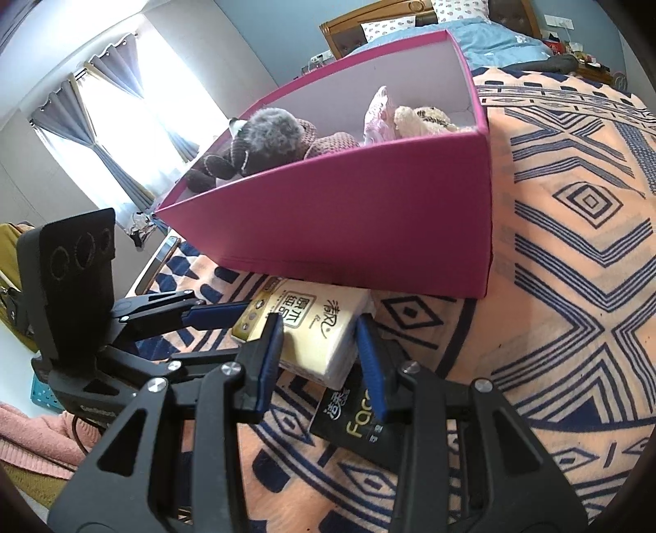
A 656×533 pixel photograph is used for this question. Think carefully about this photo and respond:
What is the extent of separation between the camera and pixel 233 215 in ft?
0.503

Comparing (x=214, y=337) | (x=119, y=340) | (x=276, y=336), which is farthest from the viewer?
(x=214, y=337)

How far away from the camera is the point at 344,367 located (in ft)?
0.391

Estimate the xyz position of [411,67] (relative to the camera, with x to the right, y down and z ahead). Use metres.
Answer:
(0.103, -0.211, 0.206)

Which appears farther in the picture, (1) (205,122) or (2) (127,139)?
(1) (205,122)

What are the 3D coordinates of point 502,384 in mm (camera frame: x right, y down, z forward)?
(95, 65, 91)

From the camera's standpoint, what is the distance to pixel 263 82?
95.62 inches

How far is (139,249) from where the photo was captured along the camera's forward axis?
1.747 metres

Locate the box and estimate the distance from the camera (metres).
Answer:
(369, 222), 0.108 metres

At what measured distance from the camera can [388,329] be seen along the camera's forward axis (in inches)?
5.73

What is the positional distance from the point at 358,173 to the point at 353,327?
7.4 centimetres

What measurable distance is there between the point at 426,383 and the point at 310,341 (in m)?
0.064

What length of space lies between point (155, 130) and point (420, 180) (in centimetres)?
274.2

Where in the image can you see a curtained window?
[103,115]

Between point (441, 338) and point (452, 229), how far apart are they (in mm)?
70

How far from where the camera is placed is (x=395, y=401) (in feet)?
0.223

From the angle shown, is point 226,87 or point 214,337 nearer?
point 214,337

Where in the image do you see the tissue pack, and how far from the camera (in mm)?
[316,328], 124 mm

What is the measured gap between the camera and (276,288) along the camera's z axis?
15.4cm

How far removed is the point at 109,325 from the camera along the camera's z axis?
0.429 feet
